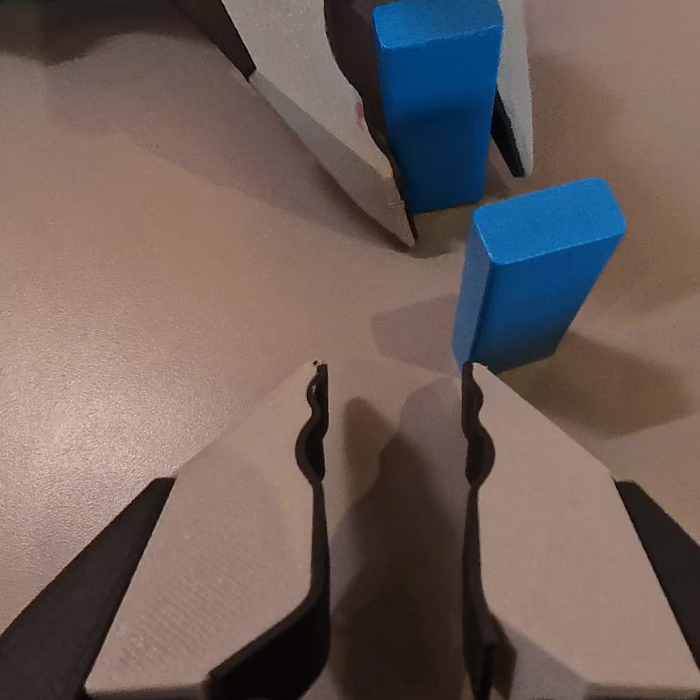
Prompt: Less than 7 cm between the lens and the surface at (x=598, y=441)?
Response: No.

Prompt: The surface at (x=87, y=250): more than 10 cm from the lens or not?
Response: Yes.

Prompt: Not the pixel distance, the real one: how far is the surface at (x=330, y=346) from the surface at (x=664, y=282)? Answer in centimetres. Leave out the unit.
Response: 10.9

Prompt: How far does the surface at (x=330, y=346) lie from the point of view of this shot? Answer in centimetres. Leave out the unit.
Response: 17.4

